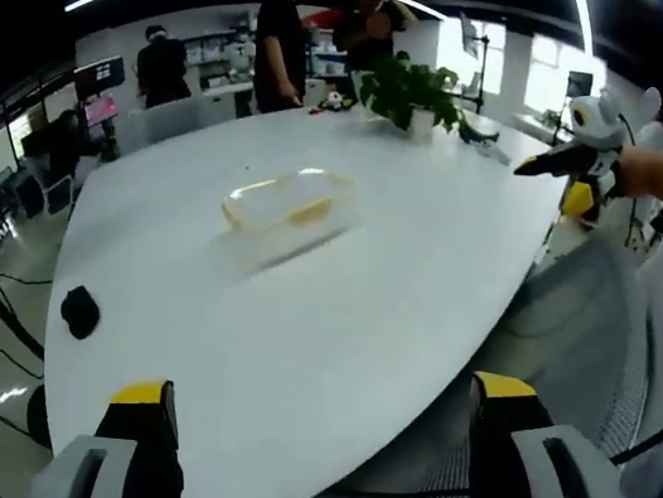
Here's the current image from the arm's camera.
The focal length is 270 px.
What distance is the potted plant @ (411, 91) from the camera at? About 70.0 centimetres
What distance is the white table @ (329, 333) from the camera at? About 28.0 centimetres
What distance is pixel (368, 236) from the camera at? About 41.1 centimetres
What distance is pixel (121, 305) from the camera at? About 28.4 centimetres
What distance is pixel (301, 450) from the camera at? About 18.2 centimetres
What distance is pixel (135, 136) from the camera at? About 82.1 centimetres
